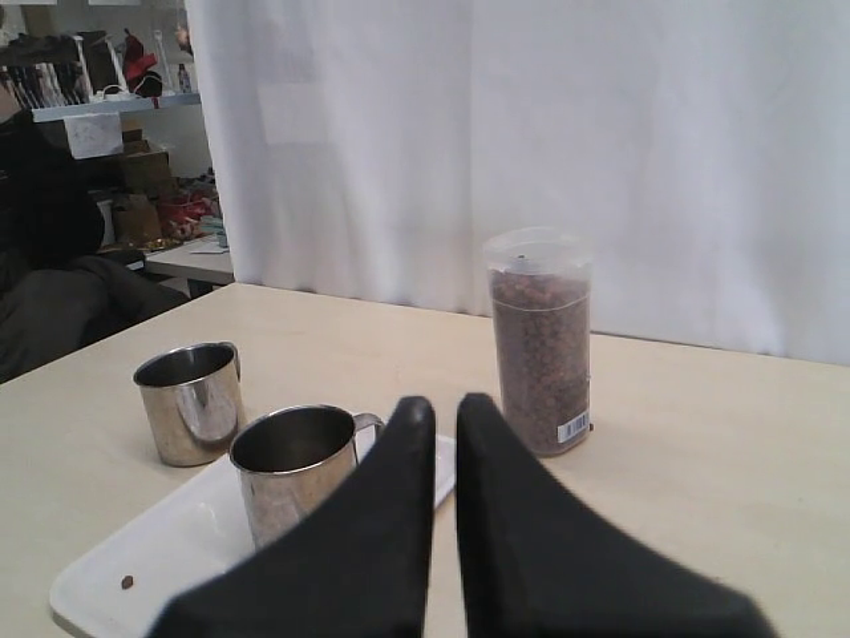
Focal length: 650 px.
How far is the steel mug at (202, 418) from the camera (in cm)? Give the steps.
Real size ≈ 10.0 cm
Opposite edges: (180, 348), (216, 458)
Size in pixels = sqrt((216 - 180)^2 + (458 - 348)^2) = 116 px
Depth = focal length * real size / size in pixels = 650 * 10.0 / 116 = 56.0 cm
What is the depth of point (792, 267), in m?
0.610
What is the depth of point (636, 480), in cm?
48.4
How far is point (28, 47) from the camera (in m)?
1.789
